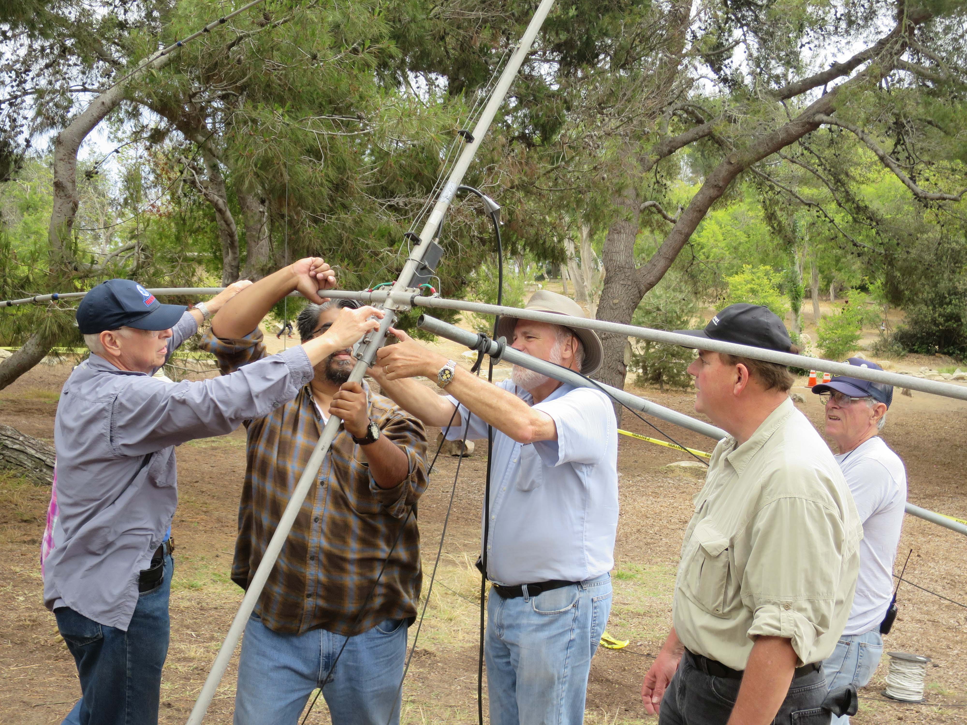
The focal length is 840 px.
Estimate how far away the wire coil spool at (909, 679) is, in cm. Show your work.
Edge pixels: (911, 653), (903, 701)
Real size ≈ 28.4 cm
Size in the image = sqrt((911 - 903)^2 + (701 - 653)^2) = 49 px
Distance = focal length * real size / size in the image = 840 * 28.4 / 49 = 486.9 cm
